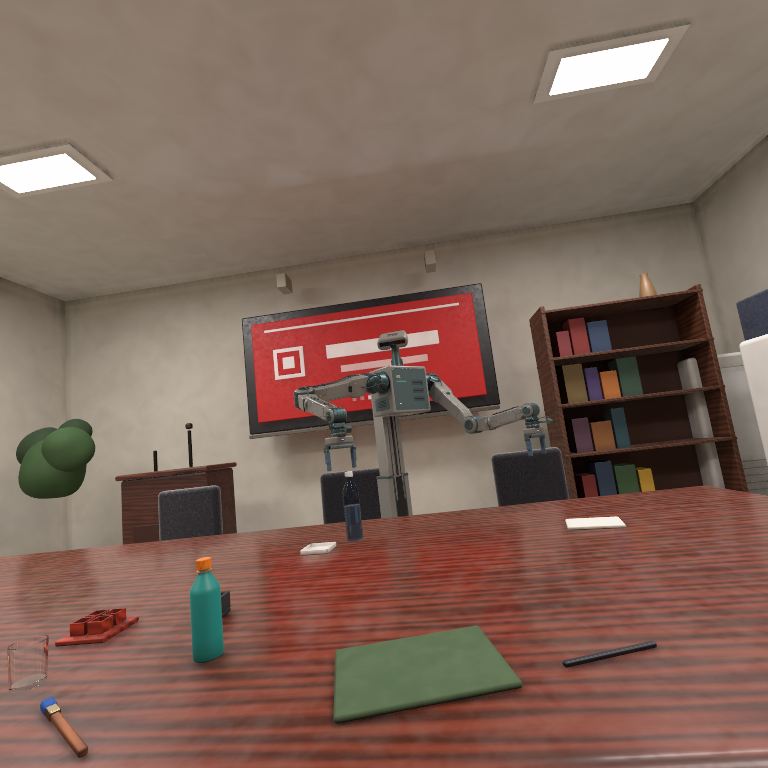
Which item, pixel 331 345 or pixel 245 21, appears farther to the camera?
pixel 331 345

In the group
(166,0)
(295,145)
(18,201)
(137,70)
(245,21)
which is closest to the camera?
(166,0)

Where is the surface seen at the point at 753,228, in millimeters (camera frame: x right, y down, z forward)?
(3811, -1604, 4365)

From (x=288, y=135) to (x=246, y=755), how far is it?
12.393 feet

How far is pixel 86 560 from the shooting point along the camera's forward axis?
1926 millimetres

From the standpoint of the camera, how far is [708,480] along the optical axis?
371.1 centimetres

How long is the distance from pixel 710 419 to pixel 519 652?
13.045 feet

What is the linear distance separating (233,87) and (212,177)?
1024 millimetres

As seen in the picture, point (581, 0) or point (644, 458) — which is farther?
point (644, 458)

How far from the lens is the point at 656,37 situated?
2831 mm

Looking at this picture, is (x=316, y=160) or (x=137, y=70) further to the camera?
(x=316, y=160)

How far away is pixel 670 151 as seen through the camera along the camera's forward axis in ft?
13.595

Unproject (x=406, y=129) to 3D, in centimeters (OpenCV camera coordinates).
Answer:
(18.3, -206.9, 344.1)

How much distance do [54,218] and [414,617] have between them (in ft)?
16.347

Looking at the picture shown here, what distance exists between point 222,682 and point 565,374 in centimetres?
363.2

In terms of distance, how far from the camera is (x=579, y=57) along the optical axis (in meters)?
2.895

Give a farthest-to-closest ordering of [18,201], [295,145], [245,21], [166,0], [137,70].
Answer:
[18,201] > [295,145] > [137,70] > [245,21] > [166,0]

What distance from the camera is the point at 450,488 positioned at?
508.4 cm

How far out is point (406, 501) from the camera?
2507mm

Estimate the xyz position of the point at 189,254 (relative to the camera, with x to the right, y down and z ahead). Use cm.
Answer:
(-232.3, -154.7, 505.4)

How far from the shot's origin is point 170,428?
18.219ft

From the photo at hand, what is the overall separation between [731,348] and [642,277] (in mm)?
1997

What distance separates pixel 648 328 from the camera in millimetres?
4014
